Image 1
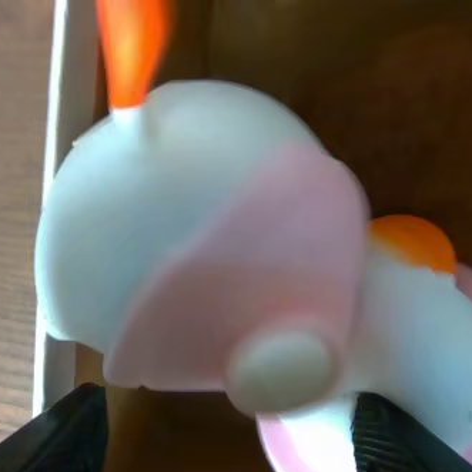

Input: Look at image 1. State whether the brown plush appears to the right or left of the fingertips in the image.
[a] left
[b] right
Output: [b] right
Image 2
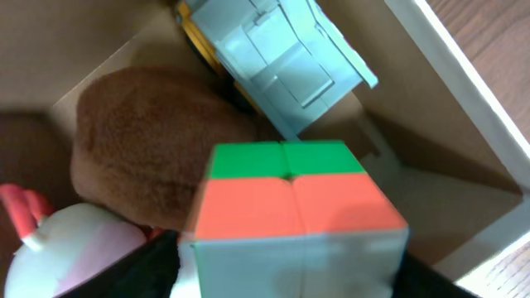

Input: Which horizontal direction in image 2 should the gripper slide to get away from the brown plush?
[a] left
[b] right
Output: [b] right
